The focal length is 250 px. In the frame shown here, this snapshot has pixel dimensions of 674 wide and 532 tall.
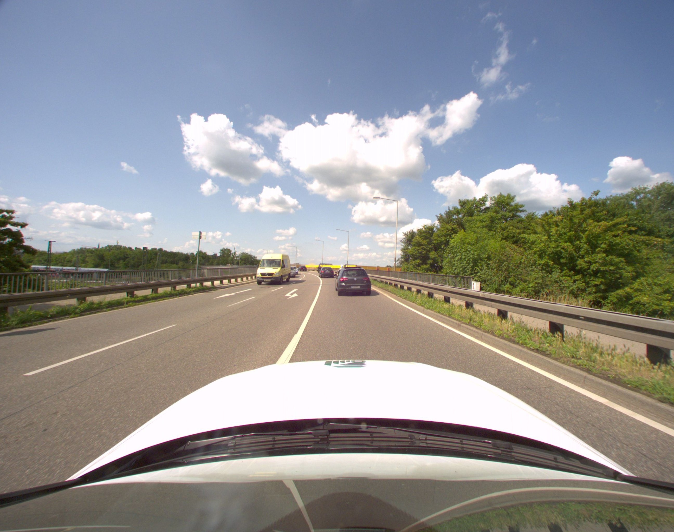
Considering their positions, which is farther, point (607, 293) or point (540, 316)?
point (607, 293)

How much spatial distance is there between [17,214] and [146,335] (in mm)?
14152

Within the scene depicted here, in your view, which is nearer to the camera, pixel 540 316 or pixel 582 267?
pixel 540 316

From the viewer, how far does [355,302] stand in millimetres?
10355

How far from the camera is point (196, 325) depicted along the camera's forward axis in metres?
6.59

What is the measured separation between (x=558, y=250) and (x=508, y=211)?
1426cm

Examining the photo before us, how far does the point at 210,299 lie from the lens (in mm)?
11857

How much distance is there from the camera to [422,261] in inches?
960

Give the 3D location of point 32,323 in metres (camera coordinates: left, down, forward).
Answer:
(8.15, 1.53, 6.66)

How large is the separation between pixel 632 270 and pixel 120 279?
24.0 metres

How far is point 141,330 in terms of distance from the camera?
609 centimetres

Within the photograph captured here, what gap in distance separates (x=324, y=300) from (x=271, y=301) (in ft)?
7.55

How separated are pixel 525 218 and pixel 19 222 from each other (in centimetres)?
3319

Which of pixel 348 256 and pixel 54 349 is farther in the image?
pixel 348 256

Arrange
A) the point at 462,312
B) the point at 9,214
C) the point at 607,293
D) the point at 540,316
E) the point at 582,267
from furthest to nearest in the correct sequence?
the point at 9,214 → the point at 582,267 → the point at 607,293 → the point at 462,312 → the point at 540,316

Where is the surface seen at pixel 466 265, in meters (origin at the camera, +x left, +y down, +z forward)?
(-6.13, 0.07, 12.42)

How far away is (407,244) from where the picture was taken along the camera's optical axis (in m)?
26.2

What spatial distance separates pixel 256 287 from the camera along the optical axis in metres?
18.2

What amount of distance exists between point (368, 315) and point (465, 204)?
924 inches

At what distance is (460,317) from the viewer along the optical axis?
20.8ft

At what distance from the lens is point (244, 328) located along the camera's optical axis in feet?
20.3

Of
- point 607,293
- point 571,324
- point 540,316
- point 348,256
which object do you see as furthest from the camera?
point 348,256

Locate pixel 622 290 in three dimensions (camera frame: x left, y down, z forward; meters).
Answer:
(-11.07, 1.02, 9.96)
